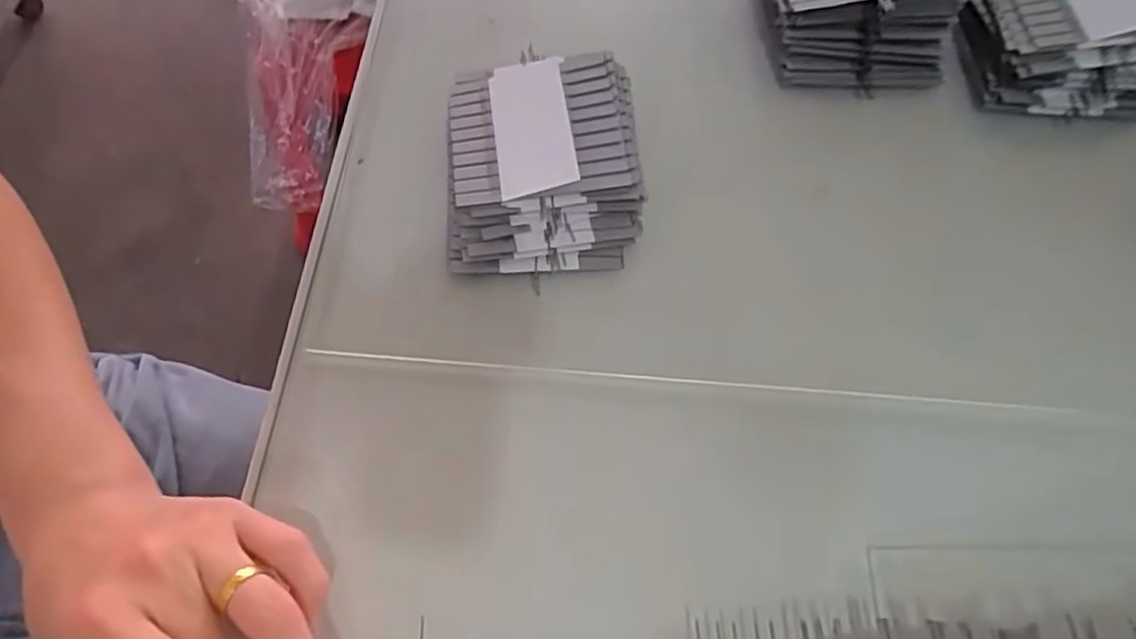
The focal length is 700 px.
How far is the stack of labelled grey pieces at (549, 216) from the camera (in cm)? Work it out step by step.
Edge pixels: (546, 57), (545, 275)
True size ≈ 10.4 cm
Size in pixels = sqrt((546 - 545)^2 + (275 - 57)^2) = 218 px
Distance from the camera = focal length * true size / size in pixels = 700 * 10.4 / 218 = 33.4 cm
